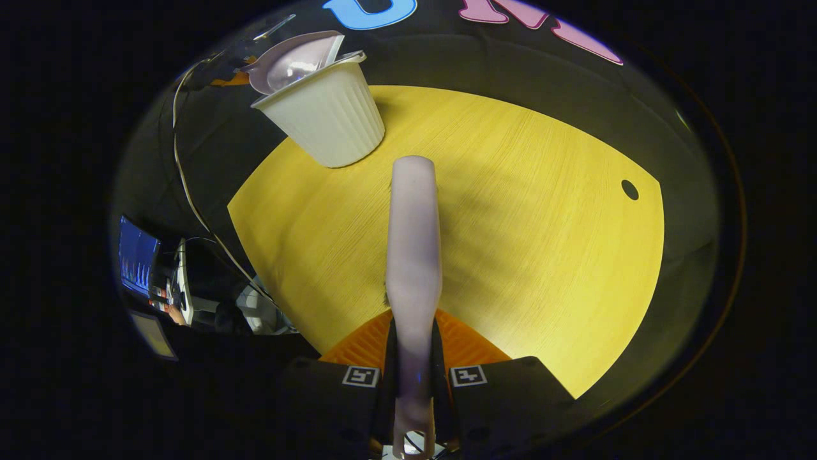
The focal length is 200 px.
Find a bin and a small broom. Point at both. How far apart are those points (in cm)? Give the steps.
Bin: pixel (329, 119), depth ≈ 25.3 cm
Small broom: pixel (413, 236), depth ≈ 12.5 cm
Difference across the image ≈ 24.3 cm
Depth difference = 25.3 - 12.5 = 12.8 cm
Straight-line distance = sqrt(difference across the image^2 + depth difference^2) = sqrt(24.3^2 + 12.8^2) = 27.5 cm
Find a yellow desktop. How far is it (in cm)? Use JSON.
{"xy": [510, 230], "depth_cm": 26.7}
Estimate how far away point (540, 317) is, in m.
0.212
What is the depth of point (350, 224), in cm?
33.0
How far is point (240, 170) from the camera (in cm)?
88.2
